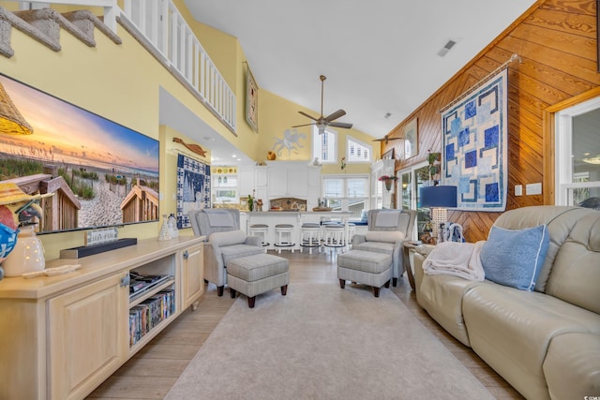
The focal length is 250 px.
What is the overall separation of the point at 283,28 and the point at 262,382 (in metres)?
4.70

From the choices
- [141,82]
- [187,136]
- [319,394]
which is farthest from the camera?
[187,136]

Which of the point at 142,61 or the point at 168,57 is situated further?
the point at 168,57

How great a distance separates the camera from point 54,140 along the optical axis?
1.46m

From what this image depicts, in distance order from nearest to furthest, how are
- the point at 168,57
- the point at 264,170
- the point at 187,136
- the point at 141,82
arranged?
1. the point at 141,82
2. the point at 168,57
3. the point at 187,136
4. the point at 264,170

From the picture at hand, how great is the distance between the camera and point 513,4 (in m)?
2.33

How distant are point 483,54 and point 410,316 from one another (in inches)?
125

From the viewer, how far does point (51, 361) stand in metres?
1.02

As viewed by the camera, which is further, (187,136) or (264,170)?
(264,170)

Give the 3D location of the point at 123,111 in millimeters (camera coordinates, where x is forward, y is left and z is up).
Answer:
(2098, 1507, 751)

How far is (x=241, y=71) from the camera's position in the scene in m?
5.50

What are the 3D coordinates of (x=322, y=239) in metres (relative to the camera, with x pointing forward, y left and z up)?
(6.15, -0.57, -0.98)

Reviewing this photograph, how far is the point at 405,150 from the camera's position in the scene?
549 centimetres

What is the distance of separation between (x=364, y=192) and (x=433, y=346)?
242 inches

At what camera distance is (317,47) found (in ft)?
13.4

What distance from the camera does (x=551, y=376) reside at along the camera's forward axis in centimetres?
112

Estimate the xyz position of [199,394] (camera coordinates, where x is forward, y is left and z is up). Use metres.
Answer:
(1.39, 0.57, -1.11)

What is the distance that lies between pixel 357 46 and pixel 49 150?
12.4ft

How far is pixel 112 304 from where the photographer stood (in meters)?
1.36

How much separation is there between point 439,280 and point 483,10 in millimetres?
2705

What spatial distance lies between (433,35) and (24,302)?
4150 millimetres

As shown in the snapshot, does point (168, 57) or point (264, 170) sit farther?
point (264, 170)

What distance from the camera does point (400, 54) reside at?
3.51m
